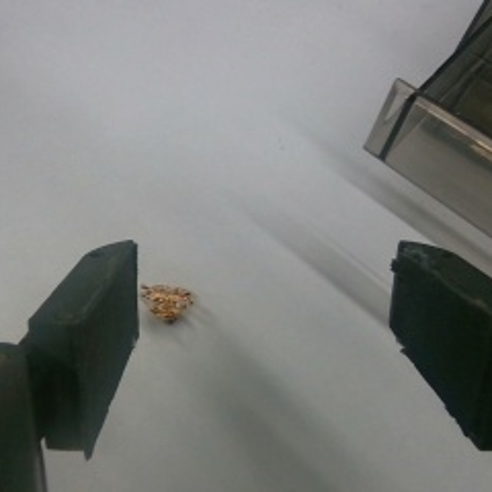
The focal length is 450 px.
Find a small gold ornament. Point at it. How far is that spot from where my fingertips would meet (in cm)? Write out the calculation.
Where the fingertips would meet: pixel (260, 271), depth ≈ 11.2 cm
Small gold ornament: pixel (167, 300), depth ≈ 15.0 cm
Ahead = object depth − fingertip depth = 15.0 − 11.2 = 3.8 cm
Right of the fingertips ≈ -2.8 cm
Down from the fingertips ≈ 1.2 cm
Total distance = √(ahead² + right² + down²) = √(3.8² + (-2.8)² + 1.2²) = 4.9 cm
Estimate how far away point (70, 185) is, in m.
0.176
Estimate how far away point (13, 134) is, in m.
0.186
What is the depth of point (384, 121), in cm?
13.4
